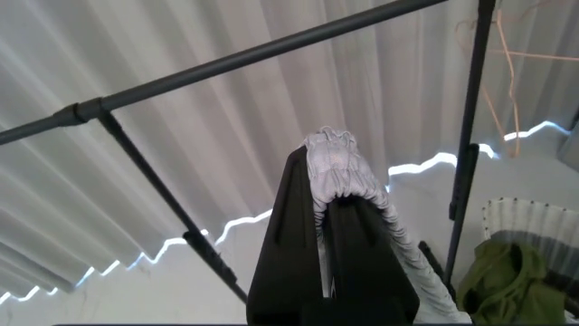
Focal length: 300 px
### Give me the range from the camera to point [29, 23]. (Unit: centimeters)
around 86.3cm

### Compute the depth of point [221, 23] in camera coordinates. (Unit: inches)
around 39.5in

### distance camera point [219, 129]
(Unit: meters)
around 1.257m

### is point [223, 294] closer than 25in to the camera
no

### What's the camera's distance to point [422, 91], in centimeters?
around 131.2cm

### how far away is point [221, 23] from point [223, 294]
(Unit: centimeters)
around 116.2cm

